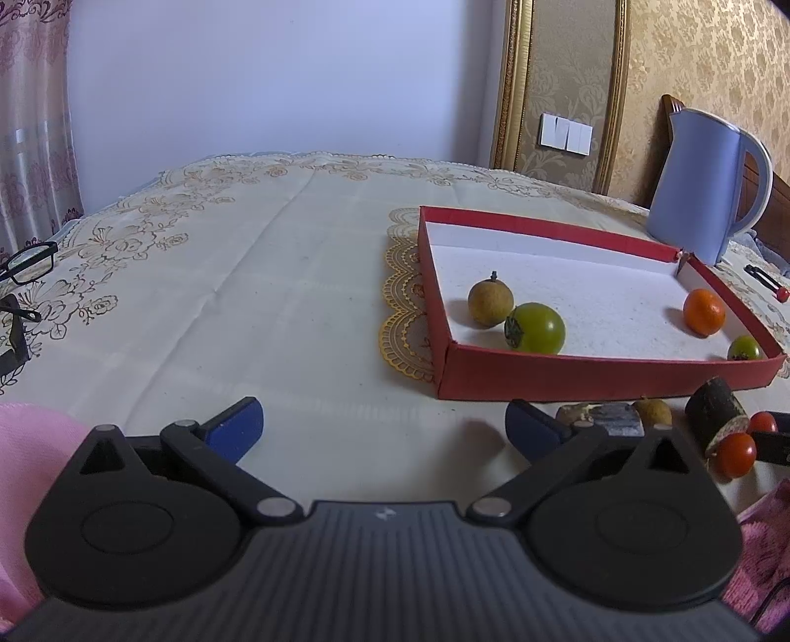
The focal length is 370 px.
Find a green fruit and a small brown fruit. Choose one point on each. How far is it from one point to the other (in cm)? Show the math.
Green fruit: at (533, 326), depth: about 18.0 cm
Small brown fruit: at (489, 300), depth: about 21.2 cm
Difference in the image plane: about 2.1 cm
Depth difference = 21.2 - 18.0 = 3.2 cm
Distance = sqrt(difference in the image plane^2 + depth difference^2) = sqrt(2.1^2 + 3.2^2) = 3.8 cm
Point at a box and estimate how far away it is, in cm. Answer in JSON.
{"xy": [618, 291], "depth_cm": 28.4}
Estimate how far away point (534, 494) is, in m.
0.06
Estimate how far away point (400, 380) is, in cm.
18.5
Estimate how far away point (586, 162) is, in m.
0.89
